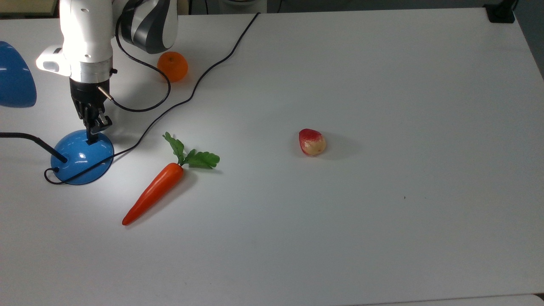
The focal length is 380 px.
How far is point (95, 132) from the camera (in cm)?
82.5
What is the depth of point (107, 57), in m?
0.723
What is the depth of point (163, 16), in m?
0.721
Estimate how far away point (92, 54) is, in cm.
69.7
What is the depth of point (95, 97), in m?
0.767
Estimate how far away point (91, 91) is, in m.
0.753
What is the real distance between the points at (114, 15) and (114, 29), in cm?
3.0
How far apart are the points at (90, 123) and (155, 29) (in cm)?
26.5
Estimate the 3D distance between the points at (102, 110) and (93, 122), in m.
0.051
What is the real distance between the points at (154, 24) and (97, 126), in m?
0.257
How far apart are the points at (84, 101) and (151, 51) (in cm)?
17.0
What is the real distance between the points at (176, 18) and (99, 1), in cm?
15.3
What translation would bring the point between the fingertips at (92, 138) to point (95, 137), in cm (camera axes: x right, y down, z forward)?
1.2, -0.2, -1.1
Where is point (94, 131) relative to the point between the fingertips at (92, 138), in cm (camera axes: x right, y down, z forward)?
2.9, -1.3, -5.4
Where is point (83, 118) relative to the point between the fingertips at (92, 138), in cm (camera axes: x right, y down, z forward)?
0.4, -4.2, -5.0
